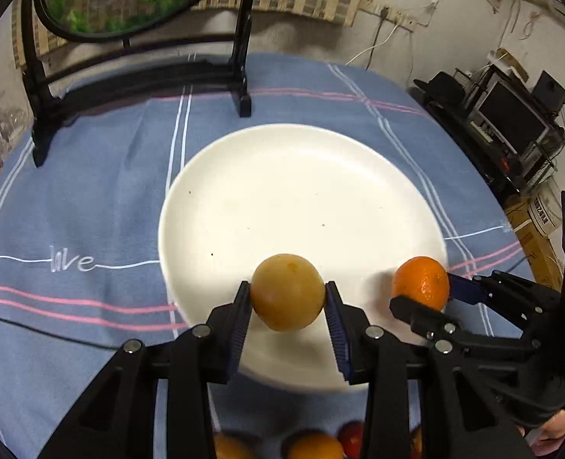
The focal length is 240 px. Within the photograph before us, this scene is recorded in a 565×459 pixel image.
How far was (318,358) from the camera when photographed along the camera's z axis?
147 millimetres

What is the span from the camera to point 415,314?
0.123m

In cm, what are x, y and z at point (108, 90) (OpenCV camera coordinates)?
(-26.2, -20.6, 23.5)

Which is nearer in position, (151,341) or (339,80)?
(151,341)

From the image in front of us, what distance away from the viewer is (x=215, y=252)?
18.1 centimetres

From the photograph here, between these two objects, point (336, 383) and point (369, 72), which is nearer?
point (336, 383)

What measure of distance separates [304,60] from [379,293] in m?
0.503

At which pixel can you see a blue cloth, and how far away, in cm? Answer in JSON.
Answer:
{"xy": [94, 197], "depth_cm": 18.7}

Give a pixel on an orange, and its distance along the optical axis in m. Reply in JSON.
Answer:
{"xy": [421, 283], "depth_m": 0.136}

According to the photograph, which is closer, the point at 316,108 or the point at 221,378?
the point at 221,378

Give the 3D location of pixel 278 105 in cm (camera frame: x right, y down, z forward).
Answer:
(-0.6, -18.5, 31.9)

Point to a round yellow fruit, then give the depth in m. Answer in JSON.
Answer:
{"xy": [287, 292], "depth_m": 0.099}

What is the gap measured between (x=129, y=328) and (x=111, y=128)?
0.265 m

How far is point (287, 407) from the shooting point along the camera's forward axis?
134 mm

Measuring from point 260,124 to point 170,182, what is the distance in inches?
5.85

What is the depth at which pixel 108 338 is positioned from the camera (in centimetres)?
12.5

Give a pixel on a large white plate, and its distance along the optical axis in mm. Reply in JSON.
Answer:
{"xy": [287, 183], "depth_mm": 232}

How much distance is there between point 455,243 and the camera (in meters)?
0.235

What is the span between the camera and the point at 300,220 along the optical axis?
8.44 inches

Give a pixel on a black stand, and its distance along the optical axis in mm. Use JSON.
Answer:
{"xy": [240, 59], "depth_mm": 279}

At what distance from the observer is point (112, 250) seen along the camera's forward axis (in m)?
0.168

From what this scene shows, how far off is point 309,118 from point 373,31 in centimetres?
91.8
